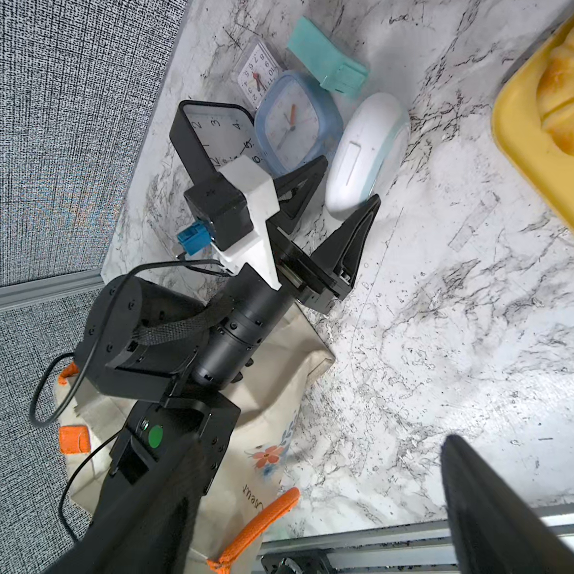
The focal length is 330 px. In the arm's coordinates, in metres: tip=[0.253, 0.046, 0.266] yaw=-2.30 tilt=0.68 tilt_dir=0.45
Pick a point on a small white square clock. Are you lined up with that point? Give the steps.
Small white square clock: at (259, 70)
Spot straight below the gripper: (499, 277)
Offset right in the picture ≈ -0.276 m
Offset up in the picture ≈ 0.200 m
Picture right, in the arm's axes = (cos(yaw), sin(yaw)) = (cos(-2.30), sin(-2.30)) = (-0.666, -0.746)
Picture up, in the arm's axes = (-sin(yaw), cos(yaw)) = (0.746, -0.666)
Move = offset right · picture right + offset up · picture up = -0.276 · (-0.666, -0.746) + 0.200 · (0.746, -0.666) = (0.333, 0.073) m
New position = tip + move = (0.253, 0.046) + (0.333, 0.073) = (0.586, 0.119) m
Distance to move = √(0.333² + 0.073²) = 0.341 m
Lined up (within 0.02 m)? 0.341 ≥ 0.02, so no
